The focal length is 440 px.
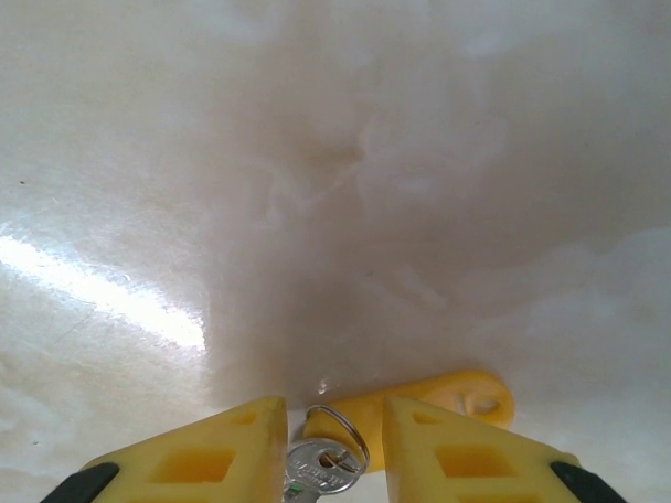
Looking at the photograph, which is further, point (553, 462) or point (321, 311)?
point (321, 311)

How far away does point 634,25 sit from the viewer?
74 mm

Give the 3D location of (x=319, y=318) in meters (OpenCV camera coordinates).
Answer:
(-0.003, 0.014, 0.091)

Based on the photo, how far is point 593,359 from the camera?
0.097 metres

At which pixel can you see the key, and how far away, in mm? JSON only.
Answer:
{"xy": [320, 471], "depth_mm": 95}

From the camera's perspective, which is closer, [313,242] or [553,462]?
[553,462]

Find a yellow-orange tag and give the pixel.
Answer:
(449, 400)

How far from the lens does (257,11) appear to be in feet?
0.234

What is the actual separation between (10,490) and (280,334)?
81 mm

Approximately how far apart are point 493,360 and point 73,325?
91 mm

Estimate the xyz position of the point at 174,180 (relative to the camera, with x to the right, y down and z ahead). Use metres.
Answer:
(-0.030, -0.013, 0.081)

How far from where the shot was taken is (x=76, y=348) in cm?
9.2

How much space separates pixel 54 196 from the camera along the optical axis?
0.266ft

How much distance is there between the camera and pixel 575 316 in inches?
3.65

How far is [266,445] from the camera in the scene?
0.071 meters

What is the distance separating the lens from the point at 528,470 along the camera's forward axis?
0.062 metres
